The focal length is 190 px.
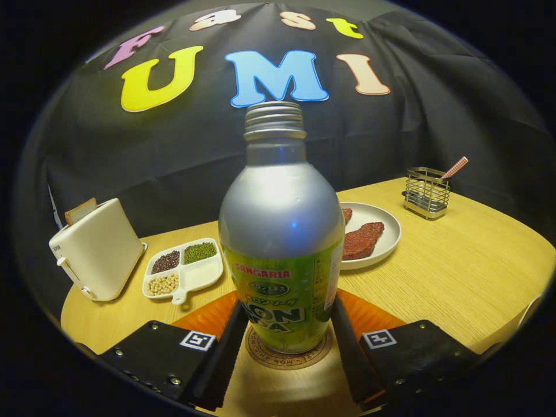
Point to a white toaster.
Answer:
(98, 250)

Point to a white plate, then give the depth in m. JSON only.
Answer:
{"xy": [390, 235], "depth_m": 0.264}

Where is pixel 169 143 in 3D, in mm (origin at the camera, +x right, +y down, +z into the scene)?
(-307, -212, 445)

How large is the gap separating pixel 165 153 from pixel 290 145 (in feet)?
1.691

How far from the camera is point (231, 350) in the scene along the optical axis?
0.239 feet

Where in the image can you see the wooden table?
[464,272]

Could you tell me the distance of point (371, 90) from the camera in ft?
1.792

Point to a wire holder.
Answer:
[427,192]

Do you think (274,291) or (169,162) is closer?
(274,291)

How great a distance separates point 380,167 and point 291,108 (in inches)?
28.10

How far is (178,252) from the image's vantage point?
34.1cm

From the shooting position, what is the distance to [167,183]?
1.560 feet

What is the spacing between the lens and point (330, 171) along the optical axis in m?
0.605

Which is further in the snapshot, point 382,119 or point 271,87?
point 382,119

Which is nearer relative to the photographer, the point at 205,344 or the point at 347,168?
the point at 205,344

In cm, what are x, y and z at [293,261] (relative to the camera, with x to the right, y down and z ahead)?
(0.6, 2.5, 7.4)

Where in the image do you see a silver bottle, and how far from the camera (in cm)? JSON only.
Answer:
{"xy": [281, 231], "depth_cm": 7.2}

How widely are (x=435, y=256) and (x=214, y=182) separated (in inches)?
21.37

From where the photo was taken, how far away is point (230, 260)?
0.280 ft

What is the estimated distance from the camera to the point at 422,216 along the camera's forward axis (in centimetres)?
31.7

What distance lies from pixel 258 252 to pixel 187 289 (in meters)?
0.225

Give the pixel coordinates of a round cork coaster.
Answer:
(285, 359)

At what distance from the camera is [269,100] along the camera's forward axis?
1.603 ft
